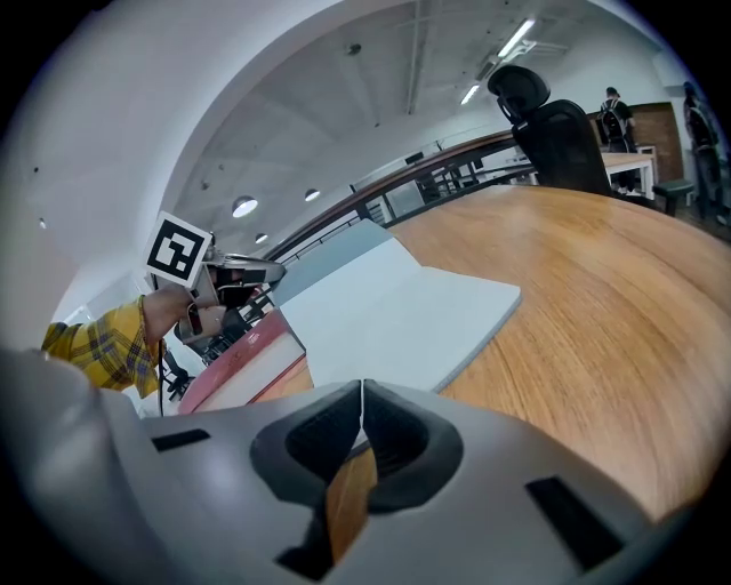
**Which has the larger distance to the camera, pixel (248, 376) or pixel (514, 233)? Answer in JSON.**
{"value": "pixel (514, 233)"}

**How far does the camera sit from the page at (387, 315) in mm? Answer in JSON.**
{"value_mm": 198}

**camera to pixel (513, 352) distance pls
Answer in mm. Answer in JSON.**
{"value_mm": 99}

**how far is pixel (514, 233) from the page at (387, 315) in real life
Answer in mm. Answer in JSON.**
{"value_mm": 250}

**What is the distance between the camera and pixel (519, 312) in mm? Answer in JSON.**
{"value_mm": 121}

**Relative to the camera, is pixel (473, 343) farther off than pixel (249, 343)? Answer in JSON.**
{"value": false}

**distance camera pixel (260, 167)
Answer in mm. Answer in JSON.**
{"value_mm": 3239}

